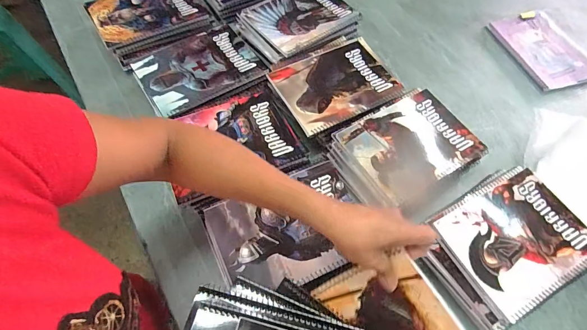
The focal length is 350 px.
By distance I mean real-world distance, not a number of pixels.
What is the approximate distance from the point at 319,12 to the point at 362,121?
0.30 metres

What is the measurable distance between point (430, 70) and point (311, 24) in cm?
29.3

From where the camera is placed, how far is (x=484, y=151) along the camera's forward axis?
22.20 inches

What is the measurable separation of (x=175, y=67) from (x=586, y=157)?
753 millimetres

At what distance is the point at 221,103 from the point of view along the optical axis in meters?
0.59

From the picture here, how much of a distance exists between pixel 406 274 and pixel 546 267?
9.47 inches

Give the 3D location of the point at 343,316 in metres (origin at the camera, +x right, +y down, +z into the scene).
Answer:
(0.058, 0.175, 0.403)

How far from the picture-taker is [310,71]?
0.63 m

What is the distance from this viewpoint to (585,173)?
24.32 inches

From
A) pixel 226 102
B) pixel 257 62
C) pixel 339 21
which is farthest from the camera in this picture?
pixel 339 21

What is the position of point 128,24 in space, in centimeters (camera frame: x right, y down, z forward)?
(-32.8, -28.0, 69.5)

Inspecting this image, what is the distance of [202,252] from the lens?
54.0 cm

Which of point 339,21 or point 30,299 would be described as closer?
point 30,299

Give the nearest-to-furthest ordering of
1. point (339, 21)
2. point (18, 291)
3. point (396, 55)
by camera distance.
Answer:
point (18, 291) → point (339, 21) → point (396, 55)

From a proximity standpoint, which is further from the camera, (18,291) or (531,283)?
(531,283)

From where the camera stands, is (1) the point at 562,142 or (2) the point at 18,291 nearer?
(2) the point at 18,291

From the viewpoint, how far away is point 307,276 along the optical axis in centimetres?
44.5

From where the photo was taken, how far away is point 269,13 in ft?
2.36

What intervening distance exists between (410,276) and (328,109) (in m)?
0.31

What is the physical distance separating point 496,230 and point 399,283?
0.21 metres

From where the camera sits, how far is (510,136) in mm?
668

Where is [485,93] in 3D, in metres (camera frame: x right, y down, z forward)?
(0.412, -0.153, 0.748)

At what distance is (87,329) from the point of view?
0.25 meters
